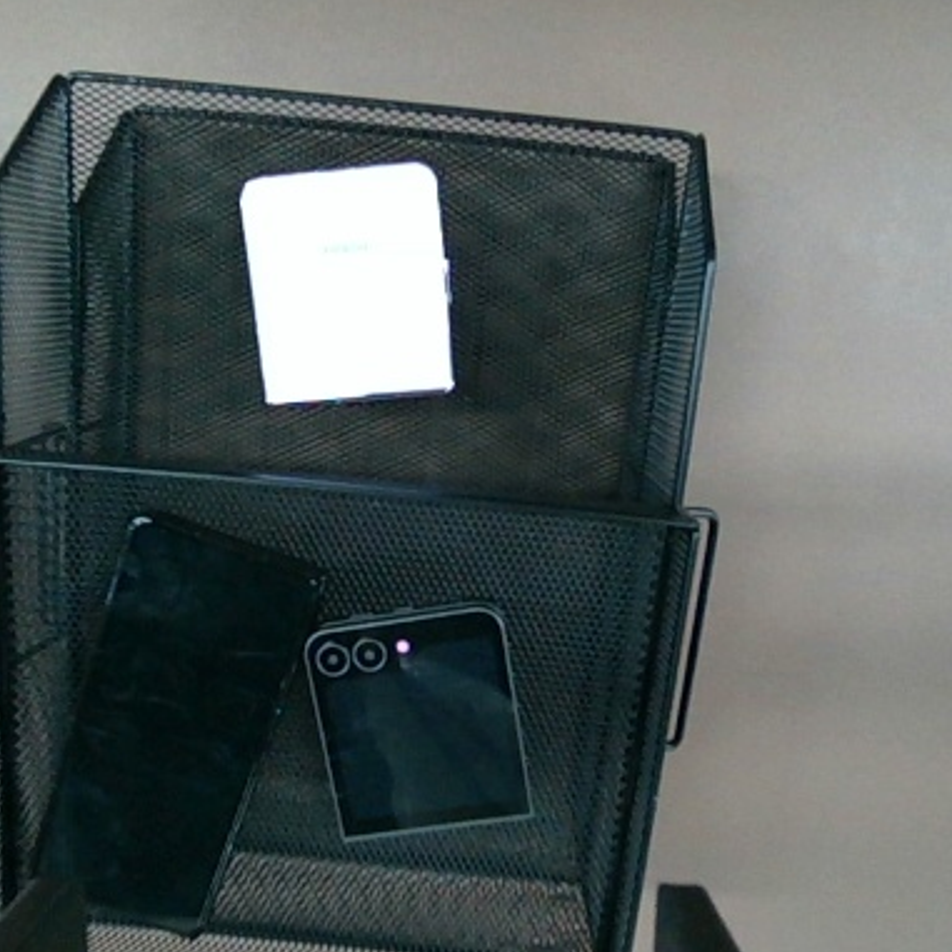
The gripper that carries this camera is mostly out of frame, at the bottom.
The gap between the jaw tips and the phone at [413, 688] is about 7 inches.
